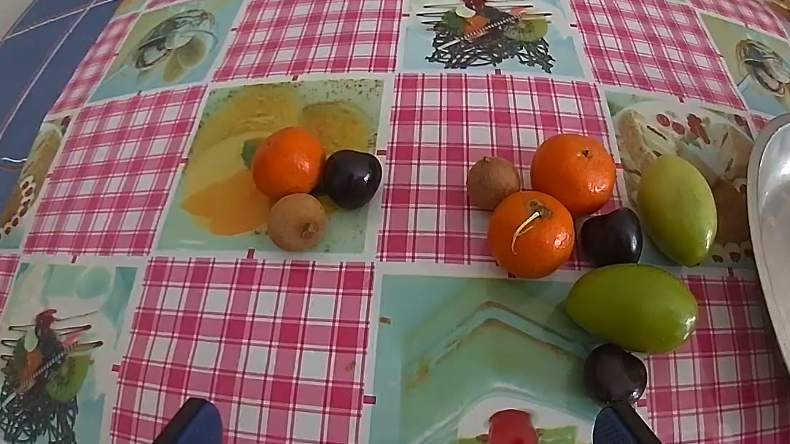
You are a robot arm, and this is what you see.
Input: Work out how far the small orange at <532, 226> is from the camera's viewpoint. Report lengths in inches.
Output: approx. 6.7 inches
Input: Looking at the picture, what's the actual width of the small orange at <532, 226>? Report lengths in inches.
Output: approx. 1.4 inches
